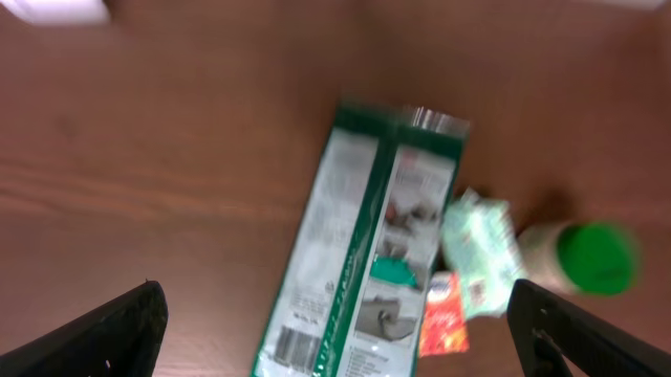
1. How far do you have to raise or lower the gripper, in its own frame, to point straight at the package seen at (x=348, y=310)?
0.157 metres down
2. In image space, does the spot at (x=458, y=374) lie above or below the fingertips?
below
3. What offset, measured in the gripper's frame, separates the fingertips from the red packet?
0.107 metres to the right, then 0.199 metres down, then 0.167 metres forward
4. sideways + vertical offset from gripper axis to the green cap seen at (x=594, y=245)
0.239 metres to the right, then 0.106 metres down
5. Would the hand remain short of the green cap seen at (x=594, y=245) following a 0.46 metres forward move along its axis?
nope
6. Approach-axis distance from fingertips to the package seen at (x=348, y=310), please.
roughly 0.160 metres
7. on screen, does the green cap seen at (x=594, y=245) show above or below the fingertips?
above
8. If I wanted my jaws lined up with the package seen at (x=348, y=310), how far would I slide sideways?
0.013 metres to the right
